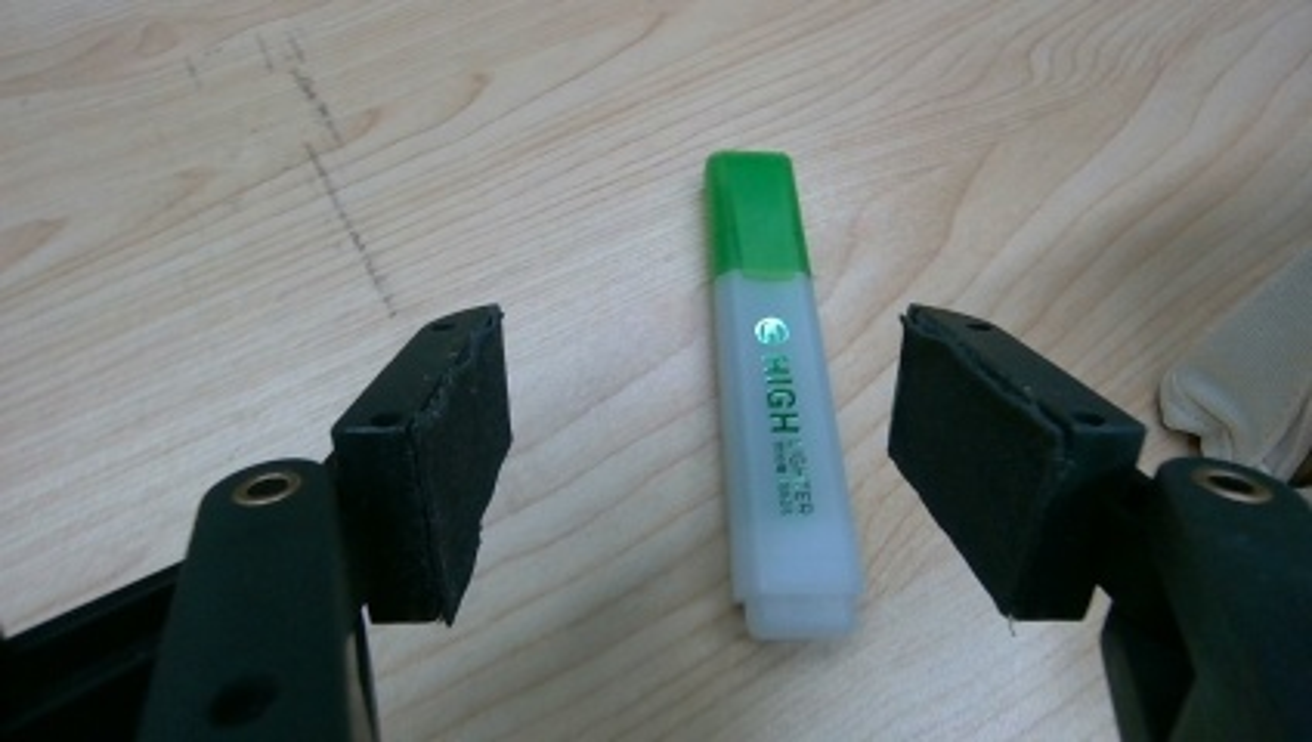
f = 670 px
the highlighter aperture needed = 2.3 cm.
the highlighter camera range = 12.9 cm.
